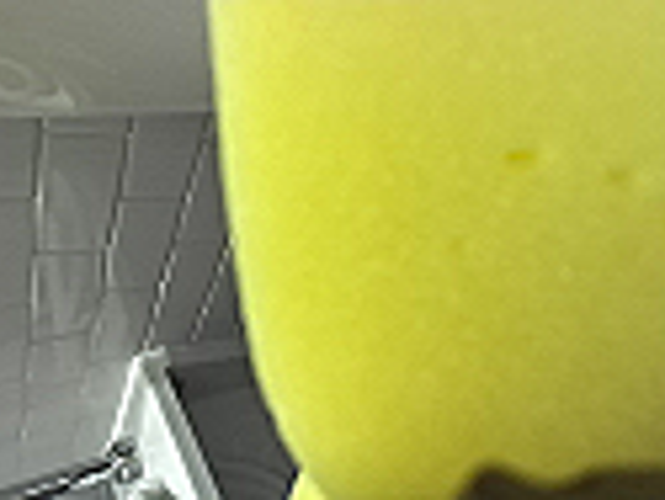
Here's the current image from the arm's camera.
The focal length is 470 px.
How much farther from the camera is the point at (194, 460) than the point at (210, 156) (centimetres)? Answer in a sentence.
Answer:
From the viewpoint, the point at (194, 460) is farther than the point at (210, 156) by approximately 9.9 cm.
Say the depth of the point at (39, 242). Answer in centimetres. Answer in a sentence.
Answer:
Seen from the camera, the point at (39, 242) lies at a depth of 49.9 cm.
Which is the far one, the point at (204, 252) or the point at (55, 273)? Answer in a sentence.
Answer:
When the point at (204, 252) and the point at (55, 273) are compared by camera distance, the farther is the point at (204, 252).
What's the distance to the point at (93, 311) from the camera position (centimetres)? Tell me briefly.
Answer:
The scene depth at the point at (93, 311) is 60.6 cm.
